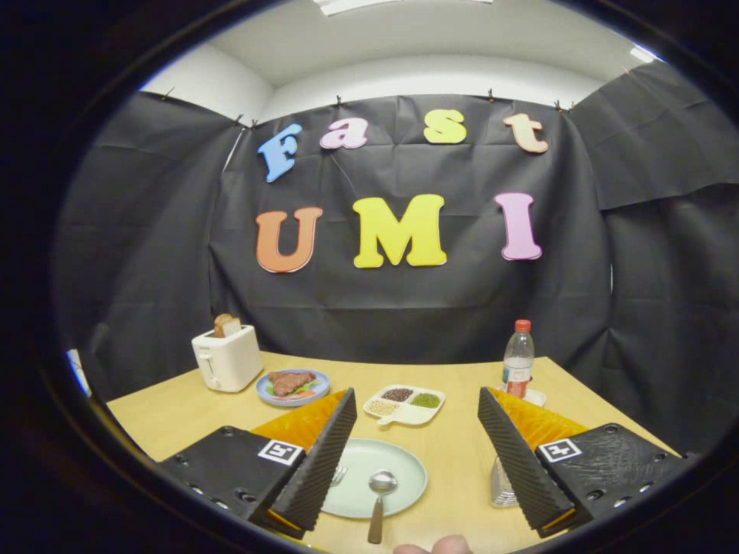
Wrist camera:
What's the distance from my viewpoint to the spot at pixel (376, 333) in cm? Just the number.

93.3

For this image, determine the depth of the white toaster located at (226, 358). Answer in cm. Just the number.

50.8

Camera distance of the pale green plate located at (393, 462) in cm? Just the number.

27.4

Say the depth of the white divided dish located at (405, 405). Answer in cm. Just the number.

46.9

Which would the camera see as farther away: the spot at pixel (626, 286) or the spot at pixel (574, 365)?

spot at pixel (574, 365)

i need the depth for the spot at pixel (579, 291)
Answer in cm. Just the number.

72.5

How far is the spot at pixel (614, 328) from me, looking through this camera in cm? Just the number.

60.8

